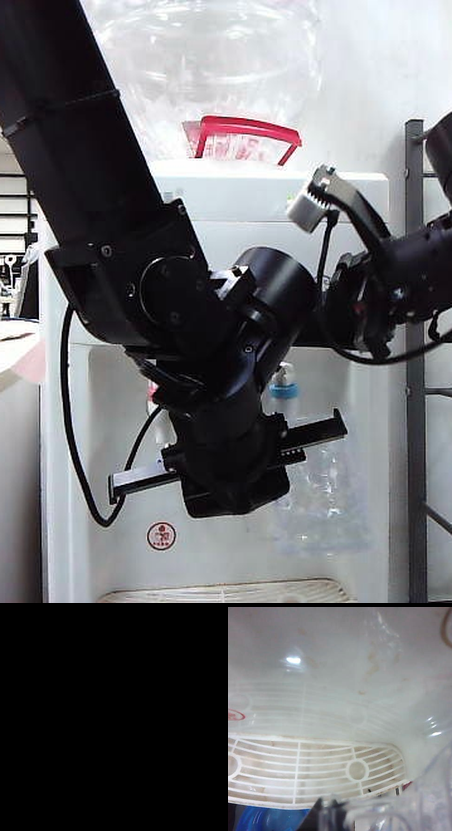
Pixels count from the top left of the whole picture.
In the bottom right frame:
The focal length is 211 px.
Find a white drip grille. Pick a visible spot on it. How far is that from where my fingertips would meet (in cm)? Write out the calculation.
Where the fingertips would meet: at (325, 804), depth ≈ 9.5 cm
White drip grille: at (300, 770), depth ≈ 20.3 cm
Forward = object depth − fingertip depth = 20.3 − 9.5 = 10.8 cm
Right of the fingertips ≈ -3.4 cm
Down from the fingertips ≈ 1.1 cm
Straight-line distance = √(forward² + right² + down²) = √(10.8² + (-3.4)² + 1.1²) = 11.4 cm
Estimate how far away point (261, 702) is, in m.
0.13
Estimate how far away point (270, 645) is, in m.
0.08
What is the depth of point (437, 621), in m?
0.07
